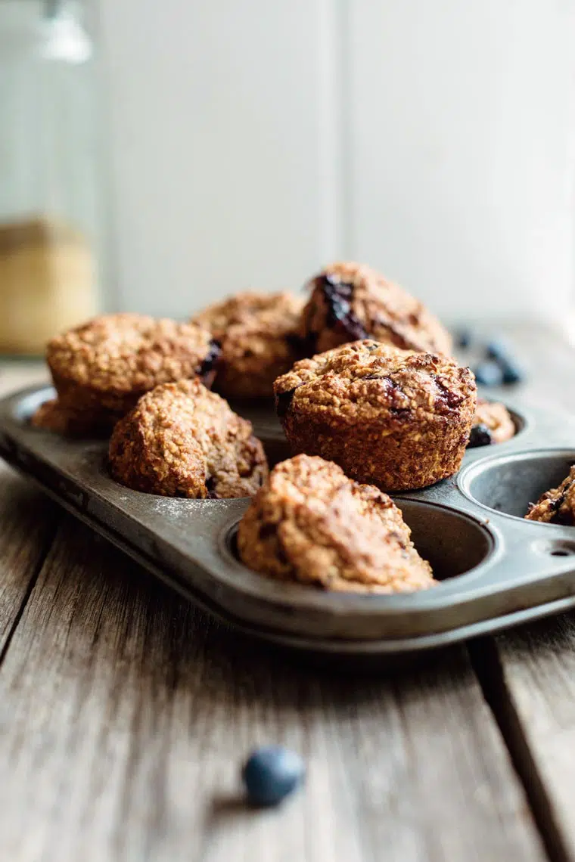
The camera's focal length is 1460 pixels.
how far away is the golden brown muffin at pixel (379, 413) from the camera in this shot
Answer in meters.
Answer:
About 0.44 meters.
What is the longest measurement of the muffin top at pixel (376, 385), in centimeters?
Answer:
I'd say 6 centimeters.
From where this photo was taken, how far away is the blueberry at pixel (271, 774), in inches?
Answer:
About 14 inches.
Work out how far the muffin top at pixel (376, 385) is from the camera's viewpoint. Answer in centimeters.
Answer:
It's roughly 44 centimeters from the lens.
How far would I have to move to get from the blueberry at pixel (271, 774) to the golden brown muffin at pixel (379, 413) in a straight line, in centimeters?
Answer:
approx 13 centimeters
